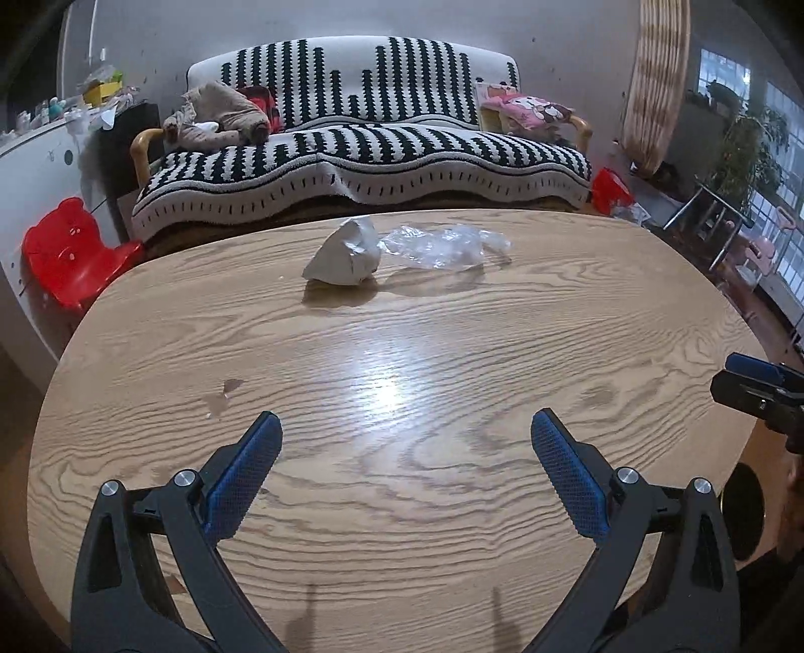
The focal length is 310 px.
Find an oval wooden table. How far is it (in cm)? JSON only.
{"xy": [402, 452], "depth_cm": 20.0}
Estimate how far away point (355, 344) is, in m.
0.27
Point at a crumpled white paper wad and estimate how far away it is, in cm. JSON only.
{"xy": [345, 252], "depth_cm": 29.3}
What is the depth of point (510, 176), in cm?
90.4
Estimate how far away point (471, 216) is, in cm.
47.9
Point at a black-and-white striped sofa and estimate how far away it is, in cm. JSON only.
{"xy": [362, 146], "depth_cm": 78.4}
